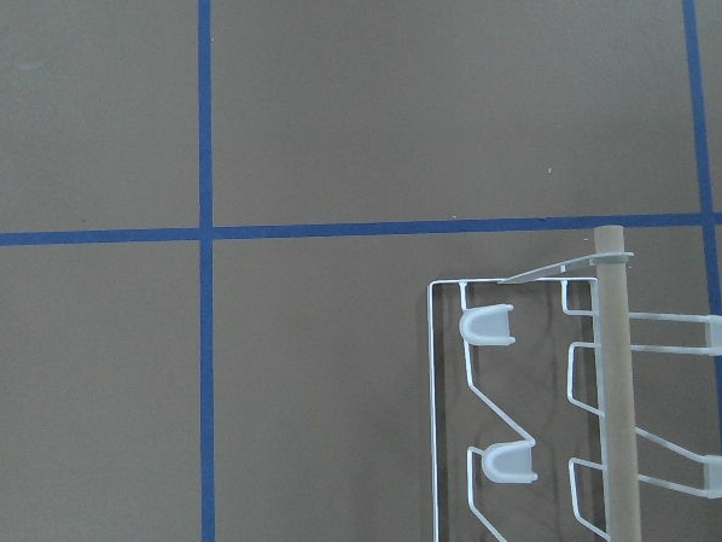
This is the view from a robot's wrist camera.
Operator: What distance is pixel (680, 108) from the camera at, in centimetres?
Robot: 46.3 cm
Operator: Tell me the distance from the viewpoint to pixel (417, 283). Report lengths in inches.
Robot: 17.6 in
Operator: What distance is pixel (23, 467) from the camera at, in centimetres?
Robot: 43.3 cm
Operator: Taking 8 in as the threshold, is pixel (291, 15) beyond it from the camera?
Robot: yes
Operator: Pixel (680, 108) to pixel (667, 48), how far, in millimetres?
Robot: 52 mm
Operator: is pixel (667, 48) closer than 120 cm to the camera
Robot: yes
